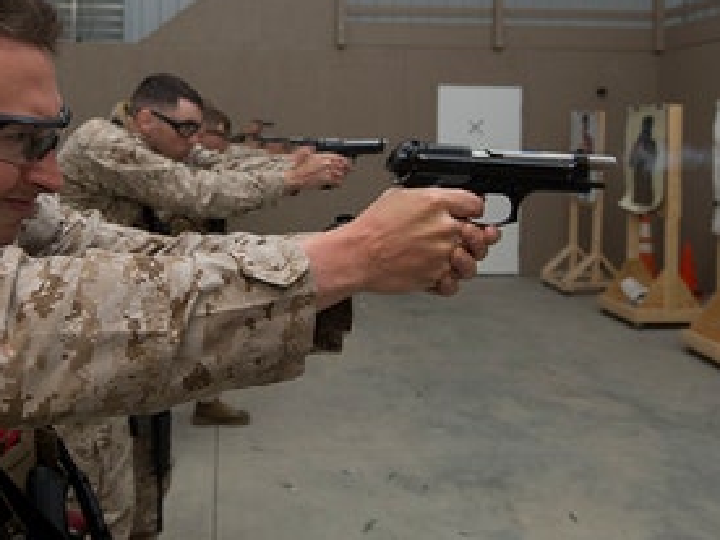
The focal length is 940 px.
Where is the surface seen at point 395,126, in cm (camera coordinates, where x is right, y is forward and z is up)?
(33, 919, 139)

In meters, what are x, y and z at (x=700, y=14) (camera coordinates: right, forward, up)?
(3.19, 9.16, 2.41)

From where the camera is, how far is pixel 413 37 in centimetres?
912

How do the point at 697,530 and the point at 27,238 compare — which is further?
the point at 697,530

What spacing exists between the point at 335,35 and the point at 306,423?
5493mm

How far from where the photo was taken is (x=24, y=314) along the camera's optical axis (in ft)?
2.65

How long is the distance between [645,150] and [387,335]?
266 centimetres

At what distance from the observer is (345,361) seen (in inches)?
227

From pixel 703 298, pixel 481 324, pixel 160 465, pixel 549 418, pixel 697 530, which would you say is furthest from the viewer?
pixel 703 298

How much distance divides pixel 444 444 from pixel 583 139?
5.39 m

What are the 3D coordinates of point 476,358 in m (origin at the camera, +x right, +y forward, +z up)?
(0.70, 5.88, -0.54)

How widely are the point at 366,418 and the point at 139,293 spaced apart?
12.4 feet

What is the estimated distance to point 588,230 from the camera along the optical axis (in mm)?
9552

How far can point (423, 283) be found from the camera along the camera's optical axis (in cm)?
101

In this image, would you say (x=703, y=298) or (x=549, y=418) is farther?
(x=703, y=298)

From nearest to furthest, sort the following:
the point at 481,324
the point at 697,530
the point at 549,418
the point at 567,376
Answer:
the point at 697,530 → the point at 549,418 → the point at 567,376 → the point at 481,324

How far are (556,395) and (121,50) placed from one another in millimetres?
5584

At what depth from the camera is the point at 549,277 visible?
8.96 m

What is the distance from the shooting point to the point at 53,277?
83 cm

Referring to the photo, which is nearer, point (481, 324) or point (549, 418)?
point (549, 418)

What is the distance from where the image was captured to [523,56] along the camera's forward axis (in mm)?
9280

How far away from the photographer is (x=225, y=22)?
8889 millimetres

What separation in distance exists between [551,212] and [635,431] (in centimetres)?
530
